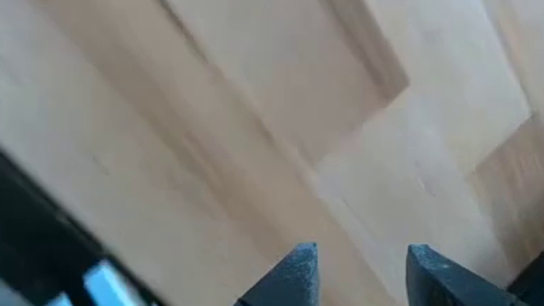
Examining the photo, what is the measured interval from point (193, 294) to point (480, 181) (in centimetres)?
10.0

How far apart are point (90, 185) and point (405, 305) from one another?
0.105 m

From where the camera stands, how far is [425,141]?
14.1cm

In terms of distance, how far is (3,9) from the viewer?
0.106 m

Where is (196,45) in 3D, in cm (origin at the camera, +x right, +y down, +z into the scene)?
(-1.8, -2.6, 11.8)

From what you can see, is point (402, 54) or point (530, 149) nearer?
point (402, 54)

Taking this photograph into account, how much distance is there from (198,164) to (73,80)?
35 millimetres

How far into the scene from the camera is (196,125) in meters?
0.121

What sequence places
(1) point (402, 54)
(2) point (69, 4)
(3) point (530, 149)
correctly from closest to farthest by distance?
(2) point (69, 4)
(1) point (402, 54)
(3) point (530, 149)

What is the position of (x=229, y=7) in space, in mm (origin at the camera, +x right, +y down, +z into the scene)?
(-10, -36, 118)

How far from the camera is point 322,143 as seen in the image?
5.17 inches

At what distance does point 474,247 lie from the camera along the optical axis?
0.504 feet

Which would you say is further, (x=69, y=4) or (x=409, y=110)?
(x=409, y=110)

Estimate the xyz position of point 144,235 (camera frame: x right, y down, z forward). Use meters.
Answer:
(-0.033, 0.021, 0.121)

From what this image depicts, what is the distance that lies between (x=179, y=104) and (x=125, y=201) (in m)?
0.028

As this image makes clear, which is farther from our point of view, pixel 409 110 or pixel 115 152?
pixel 409 110

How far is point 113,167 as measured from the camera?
117 mm

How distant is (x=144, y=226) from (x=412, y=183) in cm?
8.1

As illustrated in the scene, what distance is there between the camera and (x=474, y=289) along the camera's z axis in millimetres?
74

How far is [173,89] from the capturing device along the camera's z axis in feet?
0.386

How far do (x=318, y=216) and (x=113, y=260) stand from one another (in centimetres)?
5.7

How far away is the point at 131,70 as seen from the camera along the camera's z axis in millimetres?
114

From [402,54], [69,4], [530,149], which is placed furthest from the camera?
[530,149]
